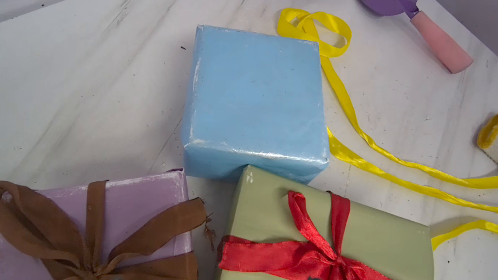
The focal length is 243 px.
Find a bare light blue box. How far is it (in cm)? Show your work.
Location: (254, 102)
Edge pixels: (186, 99), (324, 118)
Size in the image = √((324 − 186)² + (118 − 99)²) = 139 px
Actual size ≈ 13.0 cm
Distance = focal length × actual size / size in the image = 243 × 13.0 / 139 = 22.7 cm
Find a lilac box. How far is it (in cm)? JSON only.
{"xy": [138, 203], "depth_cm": 18.6}
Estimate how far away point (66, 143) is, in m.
0.276
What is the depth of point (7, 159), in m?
0.264
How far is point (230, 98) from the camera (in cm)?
22.5
